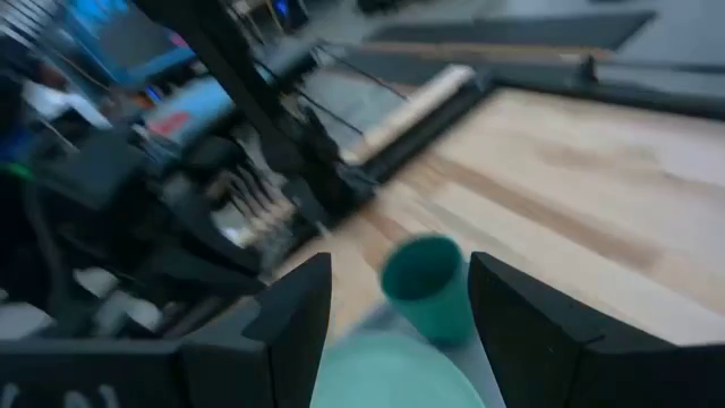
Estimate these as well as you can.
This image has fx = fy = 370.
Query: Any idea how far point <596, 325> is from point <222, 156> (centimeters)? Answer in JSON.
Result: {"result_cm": 30.1}
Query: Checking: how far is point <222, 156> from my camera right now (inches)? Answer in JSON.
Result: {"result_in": 12.2}
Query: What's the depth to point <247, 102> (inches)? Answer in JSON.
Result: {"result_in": 18.5}
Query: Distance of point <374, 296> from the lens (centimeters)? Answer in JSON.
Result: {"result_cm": 45.8}
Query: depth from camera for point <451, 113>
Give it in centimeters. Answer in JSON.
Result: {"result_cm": 65.3}
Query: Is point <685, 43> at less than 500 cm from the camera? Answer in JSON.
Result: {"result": true}
